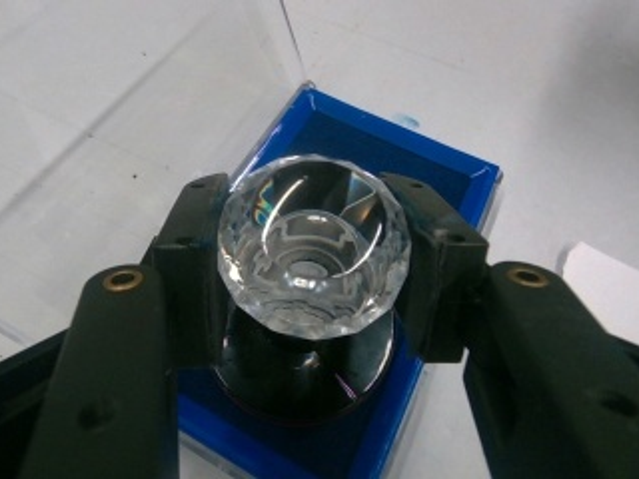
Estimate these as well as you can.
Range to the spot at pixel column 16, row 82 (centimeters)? 18.5cm
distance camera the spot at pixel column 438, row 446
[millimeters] 134mm
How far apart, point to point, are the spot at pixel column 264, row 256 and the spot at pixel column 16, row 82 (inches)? 7.0in
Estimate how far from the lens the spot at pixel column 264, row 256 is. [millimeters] 84mm
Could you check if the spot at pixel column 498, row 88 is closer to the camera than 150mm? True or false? False
